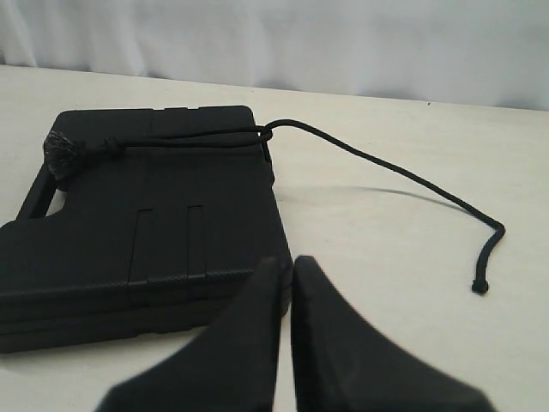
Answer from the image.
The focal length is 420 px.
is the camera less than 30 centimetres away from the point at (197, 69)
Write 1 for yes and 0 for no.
0
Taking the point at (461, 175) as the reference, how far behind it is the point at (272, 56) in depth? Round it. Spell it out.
Nineteen centimetres.
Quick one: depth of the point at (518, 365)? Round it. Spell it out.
Thirty centimetres.
